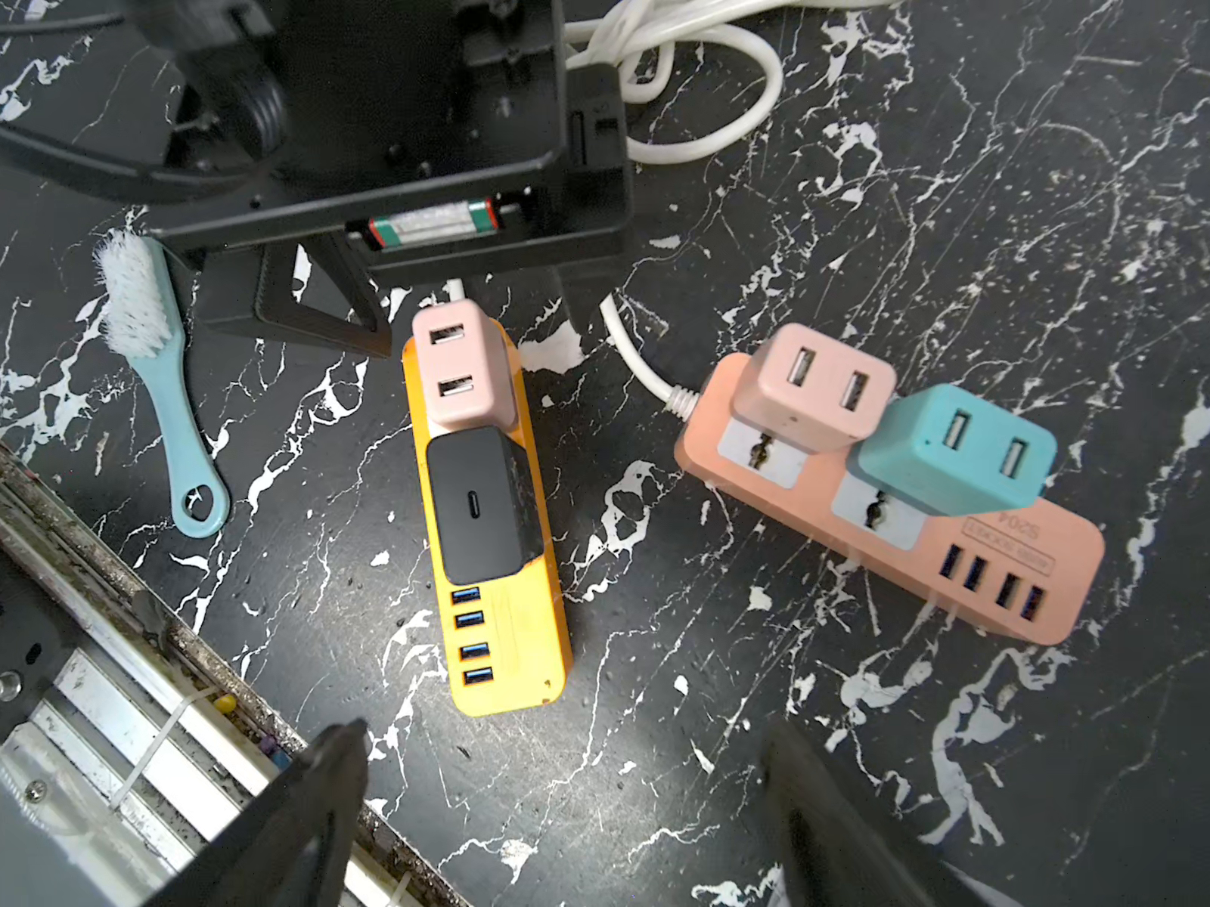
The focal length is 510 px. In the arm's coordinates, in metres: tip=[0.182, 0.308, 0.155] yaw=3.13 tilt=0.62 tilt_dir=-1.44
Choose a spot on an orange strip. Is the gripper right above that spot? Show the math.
Orange strip: pixel (510, 626)
Spot straight below the gripper: (599, 625)
Gap right in the image ≈ -0.035 m
Gap up in the image ≈ 0.003 m
Image right, in the arm's axes = (cos(yaw), sin(yaw)) = (cos(3.13), sin(3.13)) = (-1.000, 0.012)
Image up, in the arm's axes = (-sin(yaw), cos(yaw)) = (-0.012, -1.000)
Move = gap right × image right + gap up × image up = -0.035 × (-1.000, 0.012) + 0.003 × (-0.012, -1.000) = (0.035, -0.003) m
New position = tip + move = (0.182, 0.308) + (0.035, -0.003) = (0.217, 0.305) m
Distance to move = √(0.035² + (-0.003)²) = 0.035 m
Lined up (within 0.02 m)? 0.035 ≥ 0.02, so no
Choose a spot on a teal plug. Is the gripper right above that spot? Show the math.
Teal plug: pixel (954, 449)
Spot straight below the gripper: (599, 625)
Gap right in the image ≈ 0.115 m
Gap up in the image ≈ 0.064 m
Image right, in the arm's axes = (cos(yaw), sin(yaw)) = (cos(3.13), sin(3.13)) = (-1.000, 0.012)
Image up, in the arm's axes = (-sin(yaw), cos(yaw)) = (-0.012, -1.000)
Move = gap right × image right + gap up × image up = 0.115 × (-1.000, 0.012) + 0.064 × (-0.012, -1.000) = (-0.116, -0.063) m
New position = tip + move = (0.182, 0.308) + (-0.116, -0.063) = (0.066, 0.245) m
Distance to move = √((-0.116)² + (-0.063)²) = 0.132 m
Lined up (within 0.02 m)? 0.132 ≥ 0.02, so no
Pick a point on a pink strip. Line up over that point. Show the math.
Pink strip: pixel (1062, 542)
Spot straight below the gripper: (599, 625)
Gap right in the image ≈ 0.180 m
Gap up in the image ≈ 0.038 m
Image right, in the arm's axes = (cos(yaw), sin(yaw)) = (cos(3.13), sin(3.13)) = (-1.000, 0.012)
Image up, in the arm's axes = (-sin(yaw), cos(yaw)) = (-0.012, -1.000)
Move = gap right × image right + gap up × image up = 0.180 × (-1.000, 0.012) + 0.038 × (-0.012, -1.000) = (-0.180, -0.036) m
New position = tip + move = (0.182, 0.308) + (-0.180, -0.036) = (0.002, 0.272) m
Distance to move = √((-0.180)² + (-0.036)²) = 0.184 m
Lined up before the move (within 0.02 m)? 0.184 ≥ 0.02, so no
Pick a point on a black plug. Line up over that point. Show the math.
Black plug: pixel (476, 503)
Spot straight below the gripper: (599, 625)
Gap right in the image ≈ -0.041 m
Gap up in the image ≈ 0.048 m
Image right, in the arm's axes = (cos(yaw), sin(yaw)) = (cos(3.13), sin(3.13)) = (-1.000, 0.012)
Image up, in the arm's axes = (-sin(yaw), cos(yaw)) = (-0.012, -1.000)
Move = gap right × image right + gap up × image up = -0.041 × (-1.000, 0.012) + 0.048 × (-0.012, -1.000) = (0.040, -0.048) m
New position = tip + move = (0.182, 0.308) + (0.040, -0.048) = (0.222, 0.260) m
Distance to move = √(0.040² + (-0.048)²) = 0.062 m
Lined up before the move (within 0.02 m)? 0.062 ≥ 0.02, so no
